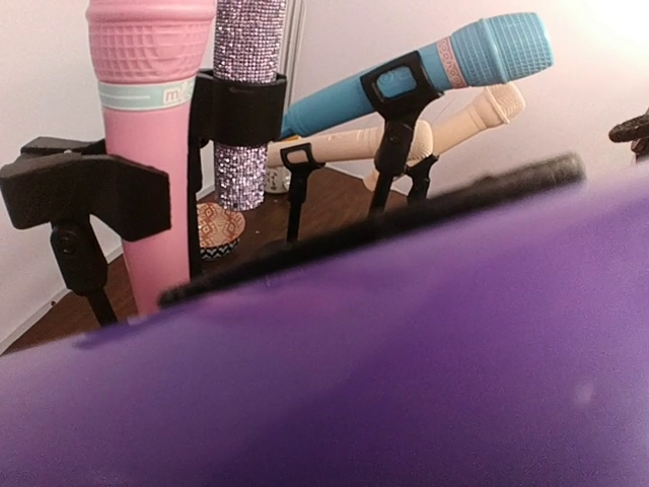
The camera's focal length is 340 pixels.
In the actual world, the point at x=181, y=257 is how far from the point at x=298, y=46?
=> approx. 31.4 in
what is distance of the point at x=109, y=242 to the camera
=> approx. 19.6 in
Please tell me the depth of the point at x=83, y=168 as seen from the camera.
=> approx. 4.0 in
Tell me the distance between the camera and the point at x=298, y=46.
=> approx. 29.5 in
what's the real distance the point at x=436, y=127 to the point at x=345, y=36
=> approx. 19.3 in
